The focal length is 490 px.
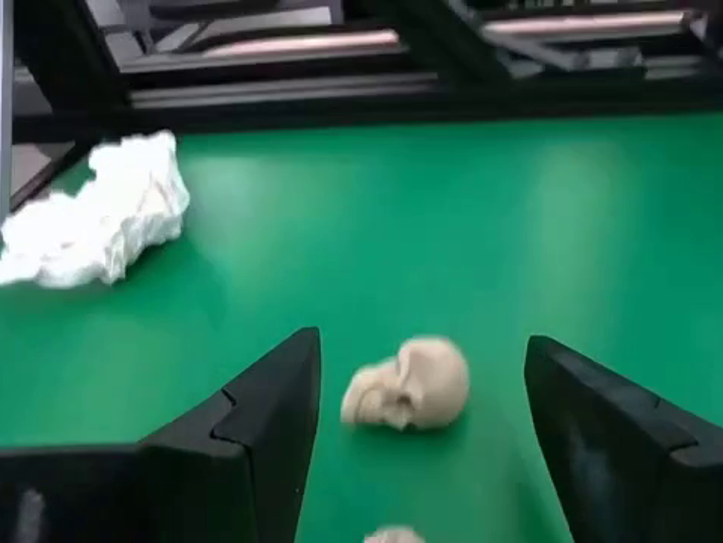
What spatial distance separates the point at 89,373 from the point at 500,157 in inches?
7.30

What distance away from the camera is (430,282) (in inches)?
6.79

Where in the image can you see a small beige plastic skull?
(408, 383)

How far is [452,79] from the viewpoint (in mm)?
242

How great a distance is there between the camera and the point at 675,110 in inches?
8.96

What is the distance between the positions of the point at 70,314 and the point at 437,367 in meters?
0.145

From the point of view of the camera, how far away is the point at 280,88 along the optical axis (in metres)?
0.277

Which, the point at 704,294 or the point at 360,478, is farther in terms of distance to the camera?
the point at 704,294

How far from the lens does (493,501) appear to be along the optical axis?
0.118 meters

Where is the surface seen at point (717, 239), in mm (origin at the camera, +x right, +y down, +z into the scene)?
(126, -11, 167)

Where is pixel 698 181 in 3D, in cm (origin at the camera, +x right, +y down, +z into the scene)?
(13.5, -3.6, 19.0)

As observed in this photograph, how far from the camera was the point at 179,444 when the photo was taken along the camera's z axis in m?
0.062

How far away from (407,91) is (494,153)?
0.194 feet

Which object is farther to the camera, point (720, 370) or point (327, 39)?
point (327, 39)

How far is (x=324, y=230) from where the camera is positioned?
0.202 meters

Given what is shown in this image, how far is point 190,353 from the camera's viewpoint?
0.542 ft

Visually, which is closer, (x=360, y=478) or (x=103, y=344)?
(x=360, y=478)

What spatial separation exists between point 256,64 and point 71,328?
0.197 meters
